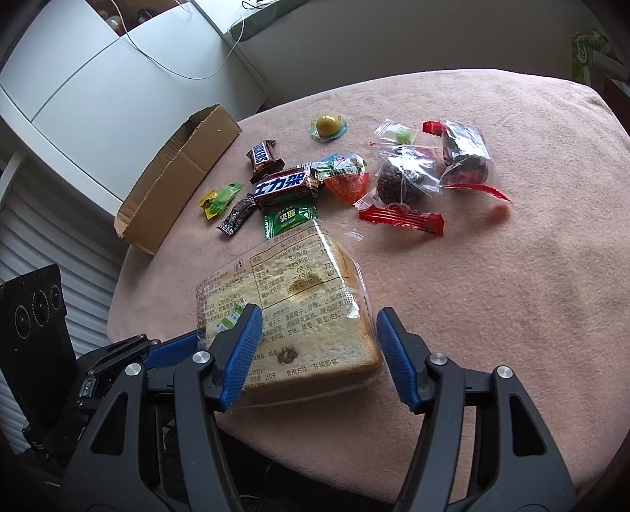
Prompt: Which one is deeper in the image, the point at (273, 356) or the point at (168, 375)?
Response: The point at (273, 356).

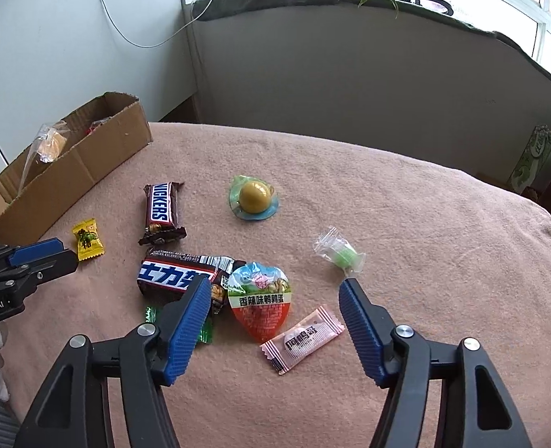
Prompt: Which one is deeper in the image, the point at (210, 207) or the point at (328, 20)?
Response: The point at (328, 20).

